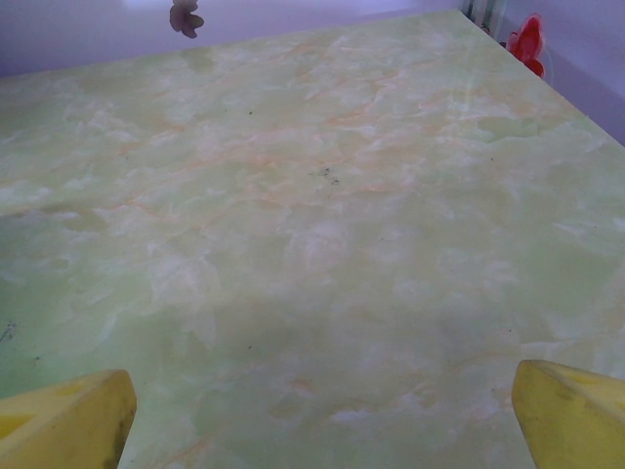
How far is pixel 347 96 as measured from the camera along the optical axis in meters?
0.297

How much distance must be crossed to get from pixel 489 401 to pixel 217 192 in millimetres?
179

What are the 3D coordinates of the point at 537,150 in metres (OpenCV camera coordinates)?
(0.142, -0.054, 0.240)

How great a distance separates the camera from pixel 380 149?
0.251 metres

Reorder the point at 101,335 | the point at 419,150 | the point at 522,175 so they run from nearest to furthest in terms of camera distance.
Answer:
the point at 101,335, the point at 522,175, the point at 419,150

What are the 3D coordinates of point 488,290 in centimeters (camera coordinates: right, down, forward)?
(8.2, 2.6, 17.8)

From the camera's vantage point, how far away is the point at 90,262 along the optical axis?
0.672 feet

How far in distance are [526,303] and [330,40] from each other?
30.1 centimetres

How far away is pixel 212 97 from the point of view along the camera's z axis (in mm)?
309

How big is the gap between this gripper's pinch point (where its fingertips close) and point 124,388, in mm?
48

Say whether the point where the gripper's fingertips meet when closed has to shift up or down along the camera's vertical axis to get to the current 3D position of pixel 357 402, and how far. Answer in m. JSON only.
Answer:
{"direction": "down", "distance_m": 0.030}

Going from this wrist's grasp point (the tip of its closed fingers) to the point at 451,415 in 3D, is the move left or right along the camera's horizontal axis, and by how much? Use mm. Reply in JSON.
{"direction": "right", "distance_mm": 50}

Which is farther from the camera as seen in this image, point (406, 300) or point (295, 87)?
point (295, 87)

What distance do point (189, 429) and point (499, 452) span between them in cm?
11.6

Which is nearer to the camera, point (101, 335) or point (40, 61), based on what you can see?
point (101, 335)

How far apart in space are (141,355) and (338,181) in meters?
0.142

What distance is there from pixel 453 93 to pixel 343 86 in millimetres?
86

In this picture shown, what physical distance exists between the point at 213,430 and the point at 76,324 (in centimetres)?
8.8

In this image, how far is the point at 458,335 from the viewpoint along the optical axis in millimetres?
165

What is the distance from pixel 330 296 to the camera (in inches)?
7.16

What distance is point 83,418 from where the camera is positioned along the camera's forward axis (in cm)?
7.6

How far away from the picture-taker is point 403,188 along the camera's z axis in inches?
8.92

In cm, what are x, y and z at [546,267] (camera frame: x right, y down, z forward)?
(11.3, 1.6, 18.4)

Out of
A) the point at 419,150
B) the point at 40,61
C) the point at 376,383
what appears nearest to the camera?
the point at 376,383

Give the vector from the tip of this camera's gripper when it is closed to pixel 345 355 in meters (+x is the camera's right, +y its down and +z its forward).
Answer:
(0.011, 0.015, 0.070)

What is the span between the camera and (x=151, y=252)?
8.13 inches

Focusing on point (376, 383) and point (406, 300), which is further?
point (406, 300)
